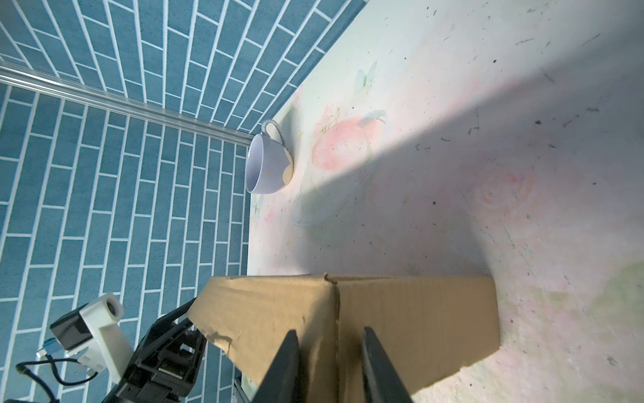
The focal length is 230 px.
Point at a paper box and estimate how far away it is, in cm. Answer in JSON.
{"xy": [432, 318], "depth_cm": 12.2}
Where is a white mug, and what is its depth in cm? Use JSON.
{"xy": [269, 161], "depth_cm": 45.4}
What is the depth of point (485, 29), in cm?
21.0
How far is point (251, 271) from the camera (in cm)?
67.9
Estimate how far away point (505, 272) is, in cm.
17.9
